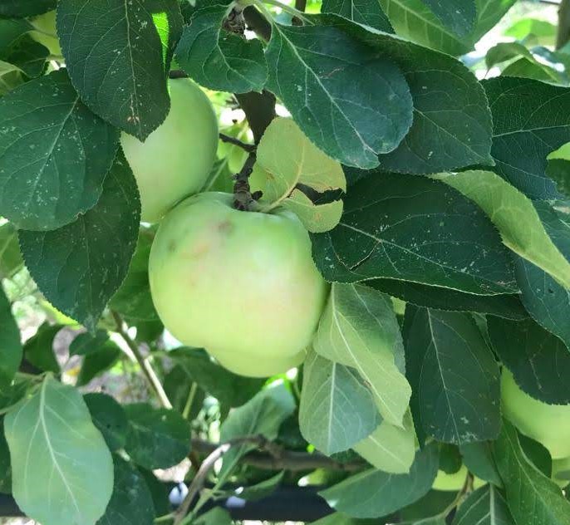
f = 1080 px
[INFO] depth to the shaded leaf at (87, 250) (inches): 17.7
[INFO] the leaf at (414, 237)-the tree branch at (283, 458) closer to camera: leaf
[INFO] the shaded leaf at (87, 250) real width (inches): 1.9
